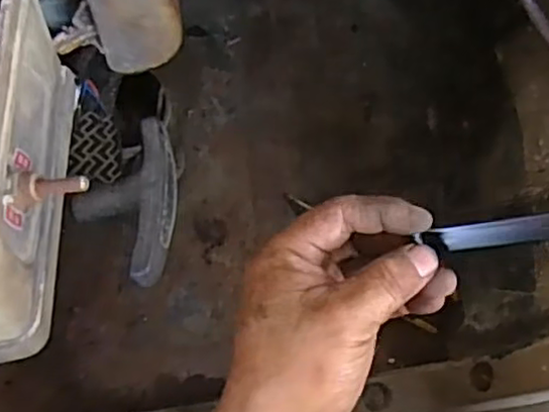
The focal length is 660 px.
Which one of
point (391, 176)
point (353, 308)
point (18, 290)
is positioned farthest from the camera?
point (391, 176)

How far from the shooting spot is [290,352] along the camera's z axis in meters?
0.304

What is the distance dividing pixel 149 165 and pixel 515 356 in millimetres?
345

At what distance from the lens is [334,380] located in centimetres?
30.2

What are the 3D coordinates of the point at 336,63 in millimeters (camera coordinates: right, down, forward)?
(70, -158, 721)

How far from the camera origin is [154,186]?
32.3cm

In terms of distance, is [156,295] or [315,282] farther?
[156,295]

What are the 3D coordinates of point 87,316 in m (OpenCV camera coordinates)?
(-0.176, 0.104, 0.679)

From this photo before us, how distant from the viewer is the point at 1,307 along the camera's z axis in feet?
0.767

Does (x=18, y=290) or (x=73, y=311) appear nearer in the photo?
(x=18, y=290)

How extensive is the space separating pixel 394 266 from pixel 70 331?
44.2cm

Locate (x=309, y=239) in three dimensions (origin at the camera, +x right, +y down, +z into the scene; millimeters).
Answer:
(18, 16, 332)

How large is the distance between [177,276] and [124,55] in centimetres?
39.3

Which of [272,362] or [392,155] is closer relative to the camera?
[272,362]

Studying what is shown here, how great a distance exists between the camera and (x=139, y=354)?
0.663 m

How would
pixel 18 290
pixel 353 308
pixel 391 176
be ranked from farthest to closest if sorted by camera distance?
pixel 391 176
pixel 353 308
pixel 18 290

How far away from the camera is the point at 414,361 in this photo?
0.610m

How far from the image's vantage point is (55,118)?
29.1cm

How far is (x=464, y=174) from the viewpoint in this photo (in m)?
0.620

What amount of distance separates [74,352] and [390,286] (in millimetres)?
437

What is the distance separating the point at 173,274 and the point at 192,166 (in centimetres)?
11.3

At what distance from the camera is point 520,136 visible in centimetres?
56.4

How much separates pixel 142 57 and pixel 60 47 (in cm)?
3.5
